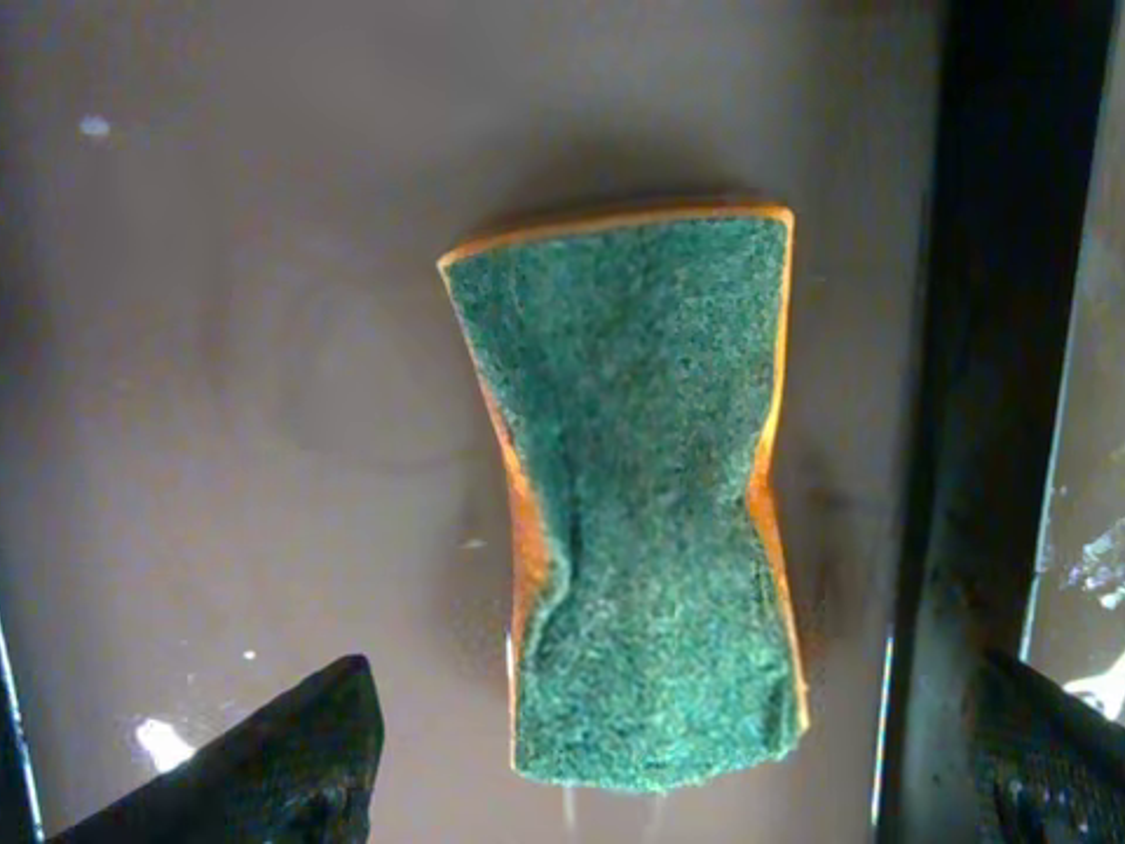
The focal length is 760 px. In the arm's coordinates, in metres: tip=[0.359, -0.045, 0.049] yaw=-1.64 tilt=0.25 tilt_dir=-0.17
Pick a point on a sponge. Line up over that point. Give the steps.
Sponge: at (638, 552)
Where the gripper would land: (667, 597)
Error right in the image ≈ -0.005 m
Error up in the image ≈ 0.008 m
Image right, in the arm's axes = (cos(yaw), sin(yaw)) = (cos(-1.64), sin(-1.64)) = (-0.069, -0.998)
Image up, in the arm's axes = (-sin(yaw), cos(yaw)) = (0.998, -0.069)
Move = error right × image right + error up × image up = -0.005 × (-0.069, -0.998) + 0.008 × (0.998, -0.069) = (0.008, 0.004) m
New position = tip + move = (0.359, -0.045) + (0.008, 0.004) = (0.367, -0.041) m
Length of the move = √(0.008² + 0.004²) = 0.009 m
Lined up to begin with (within 0.02 m)? 0.009 < 0.02, so yes
